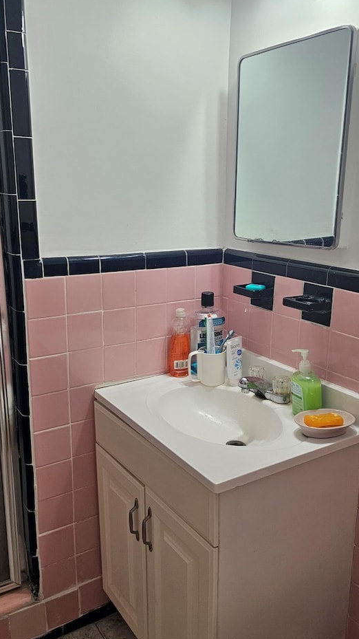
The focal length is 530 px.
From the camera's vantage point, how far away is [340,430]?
4.06ft

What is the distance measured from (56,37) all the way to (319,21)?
2.17 ft

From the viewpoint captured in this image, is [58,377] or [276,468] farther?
[58,377]

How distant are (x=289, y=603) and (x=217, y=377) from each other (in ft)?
2.01

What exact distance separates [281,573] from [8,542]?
86 cm

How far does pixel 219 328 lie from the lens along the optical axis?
5.24 feet

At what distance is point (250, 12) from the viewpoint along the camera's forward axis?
59.2 inches

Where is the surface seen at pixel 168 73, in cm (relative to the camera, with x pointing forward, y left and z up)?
(151, 3, 71)

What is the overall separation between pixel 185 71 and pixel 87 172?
1.40 ft

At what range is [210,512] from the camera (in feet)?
3.63

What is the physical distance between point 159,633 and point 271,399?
687 millimetres

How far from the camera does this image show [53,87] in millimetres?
1354

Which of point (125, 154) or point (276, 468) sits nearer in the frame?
point (276, 468)

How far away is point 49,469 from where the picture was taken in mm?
1560

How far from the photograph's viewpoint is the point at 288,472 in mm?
1191

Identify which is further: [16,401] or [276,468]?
[16,401]

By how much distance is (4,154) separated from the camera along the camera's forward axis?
4.38 feet

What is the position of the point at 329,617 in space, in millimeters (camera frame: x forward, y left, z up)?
(1393, -394, -785)

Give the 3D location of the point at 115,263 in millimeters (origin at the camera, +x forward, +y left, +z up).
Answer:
(1520, 185, 163)

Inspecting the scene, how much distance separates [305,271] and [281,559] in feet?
2.36

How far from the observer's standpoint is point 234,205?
165 centimetres
